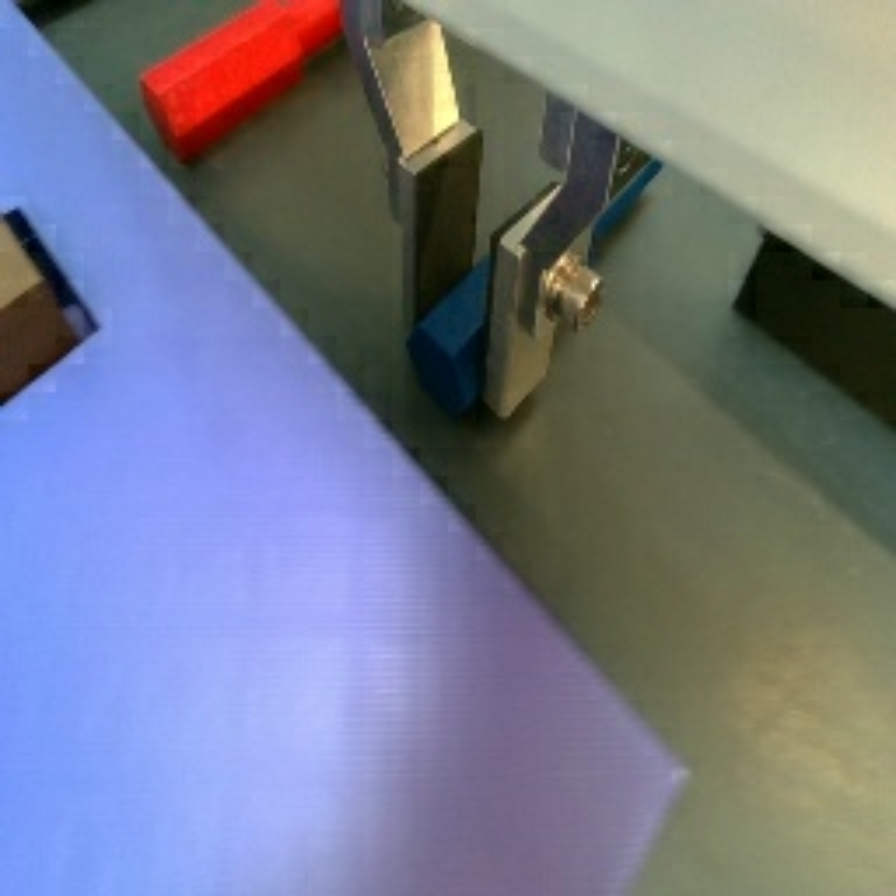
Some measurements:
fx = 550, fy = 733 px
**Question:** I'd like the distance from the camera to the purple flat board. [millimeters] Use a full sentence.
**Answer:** The camera is separated from the purple flat board by 70 millimetres.

